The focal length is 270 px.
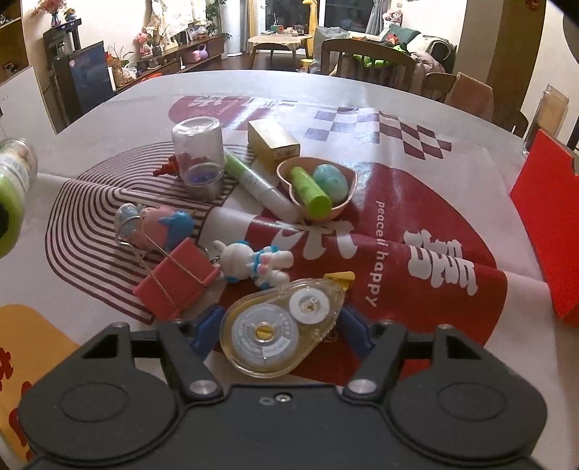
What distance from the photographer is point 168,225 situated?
17.9cm

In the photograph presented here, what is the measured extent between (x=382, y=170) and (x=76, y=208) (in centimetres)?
33.0

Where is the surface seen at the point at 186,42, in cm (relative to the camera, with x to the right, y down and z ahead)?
(-134.4, -281.8, 272.8)

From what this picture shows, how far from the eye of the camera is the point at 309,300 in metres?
0.142

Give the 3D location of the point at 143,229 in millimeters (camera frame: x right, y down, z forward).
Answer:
(-102, -13, 176)

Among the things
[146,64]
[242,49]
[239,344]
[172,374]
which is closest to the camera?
[172,374]

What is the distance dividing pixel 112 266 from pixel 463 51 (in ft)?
7.299

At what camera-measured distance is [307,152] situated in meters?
0.289

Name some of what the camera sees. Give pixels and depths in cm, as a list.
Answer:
- correction tape dispenser (282, 325): 13.3 cm

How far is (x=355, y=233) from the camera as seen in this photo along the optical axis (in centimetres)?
20.4

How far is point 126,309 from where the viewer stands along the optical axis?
0.532 ft

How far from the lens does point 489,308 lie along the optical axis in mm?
156

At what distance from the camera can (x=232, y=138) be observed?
12.13 inches

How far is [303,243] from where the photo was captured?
189mm

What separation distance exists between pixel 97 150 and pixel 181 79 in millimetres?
332

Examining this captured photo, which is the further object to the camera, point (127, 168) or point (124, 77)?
point (124, 77)

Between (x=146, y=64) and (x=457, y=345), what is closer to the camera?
(x=457, y=345)

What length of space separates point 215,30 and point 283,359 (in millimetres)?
4713
